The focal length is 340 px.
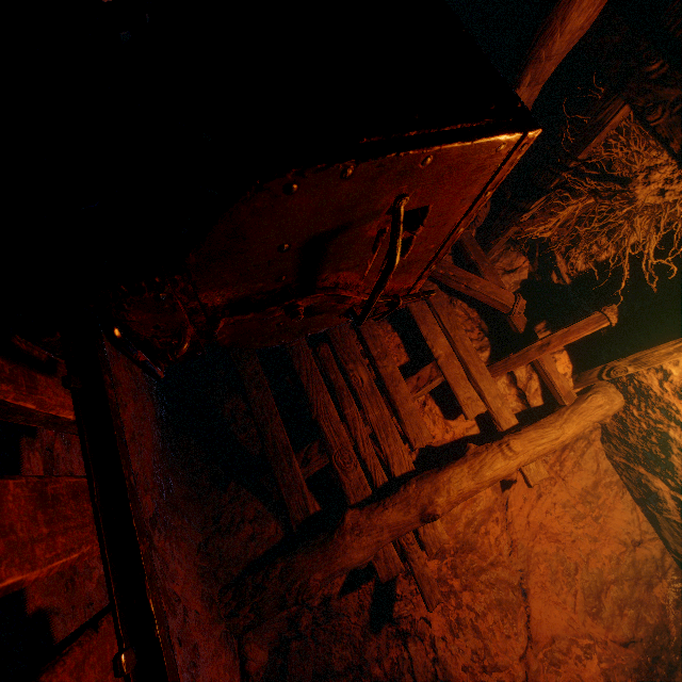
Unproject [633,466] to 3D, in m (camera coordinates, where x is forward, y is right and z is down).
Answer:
(3.92, 3.36, 1.44)

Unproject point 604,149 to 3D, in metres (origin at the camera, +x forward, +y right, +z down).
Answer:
(2.95, 2.28, -1.65)

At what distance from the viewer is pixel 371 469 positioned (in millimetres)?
3248

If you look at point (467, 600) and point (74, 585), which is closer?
point (74, 585)

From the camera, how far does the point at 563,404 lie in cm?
370

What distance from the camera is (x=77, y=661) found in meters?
0.79

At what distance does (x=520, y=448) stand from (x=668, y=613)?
2615 mm

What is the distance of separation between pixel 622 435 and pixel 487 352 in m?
1.74

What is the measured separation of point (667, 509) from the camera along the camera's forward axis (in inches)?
146

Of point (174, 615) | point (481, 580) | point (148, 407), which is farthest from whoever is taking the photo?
point (481, 580)

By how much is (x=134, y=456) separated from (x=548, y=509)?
429 cm

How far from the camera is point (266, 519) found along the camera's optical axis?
2992 mm

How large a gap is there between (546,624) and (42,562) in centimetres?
448

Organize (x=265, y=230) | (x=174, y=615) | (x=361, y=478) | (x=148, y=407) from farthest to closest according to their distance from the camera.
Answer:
(x=361, y=478), (x=148, y=407), (x=174, y=615), (x=265, y=230)

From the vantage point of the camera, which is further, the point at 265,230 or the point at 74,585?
the point at 74,585

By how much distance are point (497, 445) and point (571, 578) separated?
1935mm

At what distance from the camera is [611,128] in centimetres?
282

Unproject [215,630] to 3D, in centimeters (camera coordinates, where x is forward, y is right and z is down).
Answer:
(229, -84, 194)

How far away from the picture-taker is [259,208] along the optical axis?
744 millimetres

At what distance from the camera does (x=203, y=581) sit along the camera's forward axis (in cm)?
247

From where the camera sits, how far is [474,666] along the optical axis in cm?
313

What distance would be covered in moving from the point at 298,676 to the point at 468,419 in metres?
2.79
